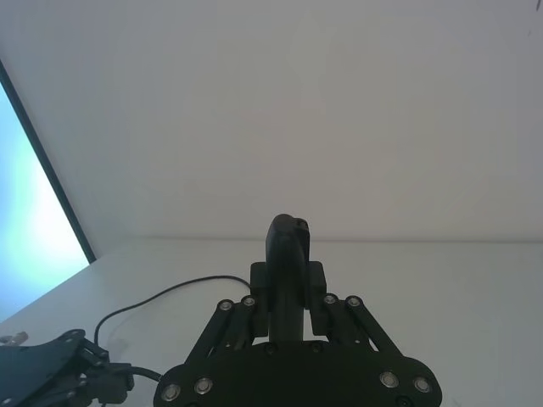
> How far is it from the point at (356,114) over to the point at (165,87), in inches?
14.1 in
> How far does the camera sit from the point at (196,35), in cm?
56.4 cm
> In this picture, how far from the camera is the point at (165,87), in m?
0.627 m
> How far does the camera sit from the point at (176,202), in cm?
75.1 cm
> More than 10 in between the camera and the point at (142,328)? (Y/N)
Y
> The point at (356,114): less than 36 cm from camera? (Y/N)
N
